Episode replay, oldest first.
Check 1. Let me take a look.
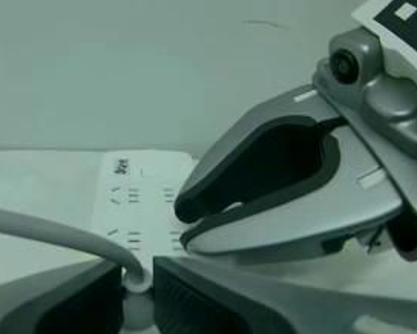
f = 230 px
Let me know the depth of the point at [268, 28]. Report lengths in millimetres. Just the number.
239
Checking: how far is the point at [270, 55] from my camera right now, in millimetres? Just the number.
261
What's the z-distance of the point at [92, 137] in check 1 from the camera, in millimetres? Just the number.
248
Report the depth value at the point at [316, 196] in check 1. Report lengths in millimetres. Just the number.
103
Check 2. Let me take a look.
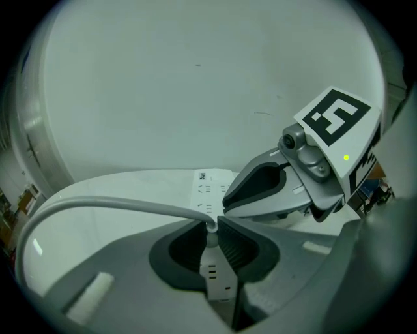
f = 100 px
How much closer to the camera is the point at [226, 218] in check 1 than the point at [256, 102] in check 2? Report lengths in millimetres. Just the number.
79
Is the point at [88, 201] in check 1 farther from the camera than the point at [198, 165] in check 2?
nope
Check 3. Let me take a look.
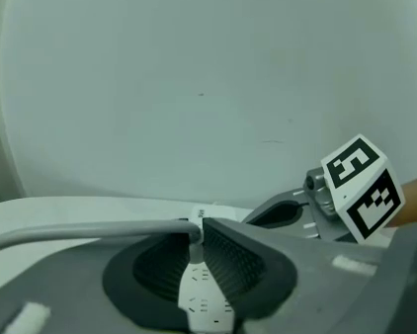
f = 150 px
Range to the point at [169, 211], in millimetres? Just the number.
337
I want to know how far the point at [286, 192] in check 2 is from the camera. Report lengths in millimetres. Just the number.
87
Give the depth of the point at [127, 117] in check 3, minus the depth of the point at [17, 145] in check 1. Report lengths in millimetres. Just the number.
49
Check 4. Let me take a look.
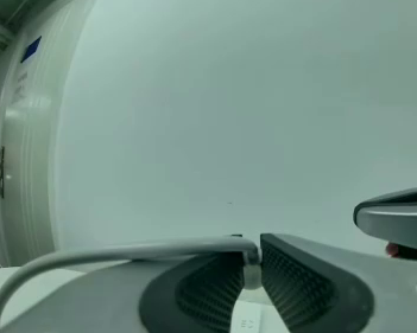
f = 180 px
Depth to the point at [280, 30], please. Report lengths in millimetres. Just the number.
355
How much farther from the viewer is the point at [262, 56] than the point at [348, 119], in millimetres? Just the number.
58
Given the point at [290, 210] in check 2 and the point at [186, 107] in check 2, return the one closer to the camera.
point at [290, 210] in check 2
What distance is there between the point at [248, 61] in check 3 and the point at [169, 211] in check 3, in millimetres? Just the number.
356
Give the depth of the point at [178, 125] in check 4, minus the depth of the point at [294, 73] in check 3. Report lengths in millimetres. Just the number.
196
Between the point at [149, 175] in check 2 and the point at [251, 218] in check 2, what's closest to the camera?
point at [251, 218] in check 2
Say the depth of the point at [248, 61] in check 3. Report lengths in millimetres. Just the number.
236
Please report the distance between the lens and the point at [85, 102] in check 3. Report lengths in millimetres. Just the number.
241
